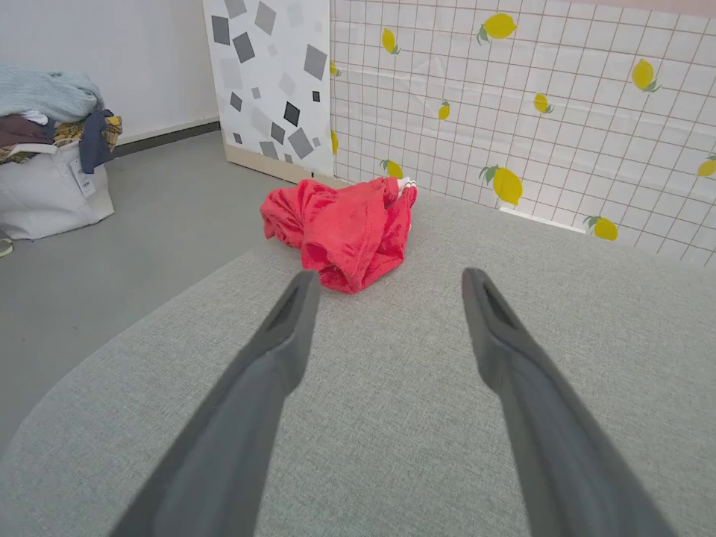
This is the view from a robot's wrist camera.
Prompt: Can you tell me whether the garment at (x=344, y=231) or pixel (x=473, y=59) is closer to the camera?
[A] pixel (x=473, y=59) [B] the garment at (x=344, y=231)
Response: B

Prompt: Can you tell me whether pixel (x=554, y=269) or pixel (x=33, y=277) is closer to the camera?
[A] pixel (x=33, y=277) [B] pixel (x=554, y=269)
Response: B

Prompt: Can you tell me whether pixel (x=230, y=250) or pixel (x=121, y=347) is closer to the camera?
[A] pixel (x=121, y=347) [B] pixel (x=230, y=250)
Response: A

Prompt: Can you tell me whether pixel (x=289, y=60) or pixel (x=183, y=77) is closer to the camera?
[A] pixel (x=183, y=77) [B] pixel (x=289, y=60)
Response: B

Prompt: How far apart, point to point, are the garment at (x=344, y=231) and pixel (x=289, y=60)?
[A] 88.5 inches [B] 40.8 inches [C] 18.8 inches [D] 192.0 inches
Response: B

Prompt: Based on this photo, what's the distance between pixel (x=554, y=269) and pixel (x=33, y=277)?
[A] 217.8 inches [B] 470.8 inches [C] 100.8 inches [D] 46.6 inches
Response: D

